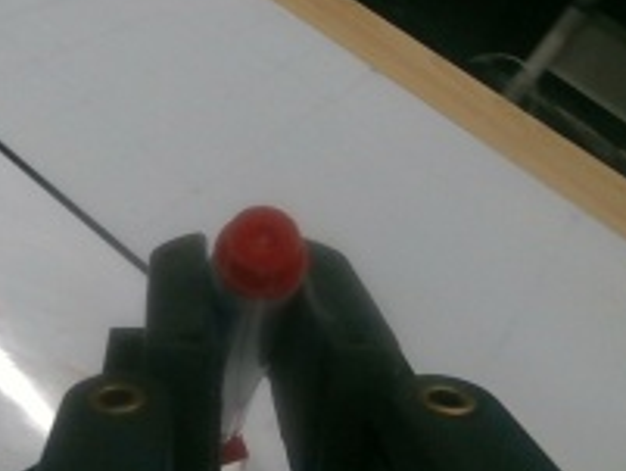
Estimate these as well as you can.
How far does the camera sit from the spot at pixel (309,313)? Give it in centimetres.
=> 8.7 cm
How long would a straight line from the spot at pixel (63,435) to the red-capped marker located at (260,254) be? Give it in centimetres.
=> 3.5 cm
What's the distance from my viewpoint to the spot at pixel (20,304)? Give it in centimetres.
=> 18.6 cm
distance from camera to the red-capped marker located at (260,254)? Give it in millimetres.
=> 87 mm
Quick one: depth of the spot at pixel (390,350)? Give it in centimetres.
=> 8.1 cm
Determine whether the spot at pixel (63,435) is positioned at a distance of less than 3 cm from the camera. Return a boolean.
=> false
